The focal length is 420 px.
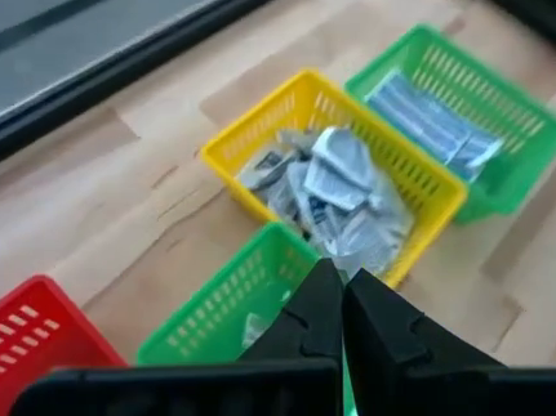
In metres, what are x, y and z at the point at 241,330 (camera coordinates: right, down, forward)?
(-0.024, 0.082, 0.283)

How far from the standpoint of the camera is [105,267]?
11.81 inches

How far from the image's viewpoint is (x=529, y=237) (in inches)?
13.09

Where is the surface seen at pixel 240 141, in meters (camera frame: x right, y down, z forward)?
(-0.026, -0.048, 0.304)

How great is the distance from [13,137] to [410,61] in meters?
0.327

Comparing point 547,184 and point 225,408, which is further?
point 547,184

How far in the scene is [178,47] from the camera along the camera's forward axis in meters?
0.383

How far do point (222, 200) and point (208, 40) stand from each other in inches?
6.66

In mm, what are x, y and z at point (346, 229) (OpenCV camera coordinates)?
(45, 14, 270)

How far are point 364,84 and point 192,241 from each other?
0.597 feet

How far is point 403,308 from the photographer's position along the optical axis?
0.252ft

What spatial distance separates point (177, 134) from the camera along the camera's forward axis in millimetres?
351

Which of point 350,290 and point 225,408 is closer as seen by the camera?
point 225,408

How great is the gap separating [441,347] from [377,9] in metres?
0.448

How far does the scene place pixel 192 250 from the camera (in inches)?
12.21

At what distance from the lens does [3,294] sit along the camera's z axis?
11.33 inches

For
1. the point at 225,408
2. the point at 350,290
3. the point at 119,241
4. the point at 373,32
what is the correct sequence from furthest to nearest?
the point at 373,32 > the point at 119,241 > the point at 350,290 > the point at 225,408

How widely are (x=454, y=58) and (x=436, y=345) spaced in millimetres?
345

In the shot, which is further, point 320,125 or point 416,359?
point 320,125

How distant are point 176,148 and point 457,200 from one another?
22.0cm

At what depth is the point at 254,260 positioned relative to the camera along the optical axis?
0.265 meters

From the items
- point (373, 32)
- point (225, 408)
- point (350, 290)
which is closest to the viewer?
point (225, 408)

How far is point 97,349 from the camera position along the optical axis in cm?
26.9
